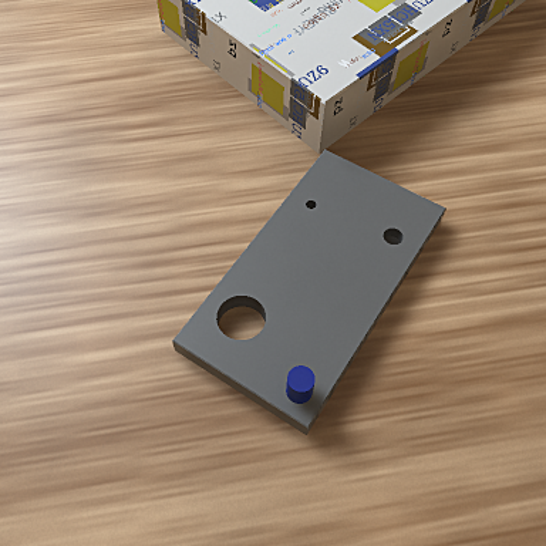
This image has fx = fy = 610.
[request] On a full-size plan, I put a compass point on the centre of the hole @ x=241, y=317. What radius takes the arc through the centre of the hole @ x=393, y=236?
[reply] 8 centimeters
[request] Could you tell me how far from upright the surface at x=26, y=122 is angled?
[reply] 90°
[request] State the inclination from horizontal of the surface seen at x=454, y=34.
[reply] 90°
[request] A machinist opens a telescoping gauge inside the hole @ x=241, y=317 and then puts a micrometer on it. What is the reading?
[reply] 2 centimeters
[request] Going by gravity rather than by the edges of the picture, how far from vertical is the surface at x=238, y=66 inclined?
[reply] 0°
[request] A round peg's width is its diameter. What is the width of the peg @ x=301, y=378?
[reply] 1 centimeter
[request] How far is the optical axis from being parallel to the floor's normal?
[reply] 30°
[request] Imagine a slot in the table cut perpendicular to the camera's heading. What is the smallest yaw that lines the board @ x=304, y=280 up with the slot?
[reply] 57°
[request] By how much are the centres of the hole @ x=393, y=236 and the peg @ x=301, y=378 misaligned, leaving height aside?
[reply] 8 centimeters
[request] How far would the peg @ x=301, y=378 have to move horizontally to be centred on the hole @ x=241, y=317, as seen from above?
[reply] 4 centimeters
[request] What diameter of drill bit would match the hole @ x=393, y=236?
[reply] 1 centimeter
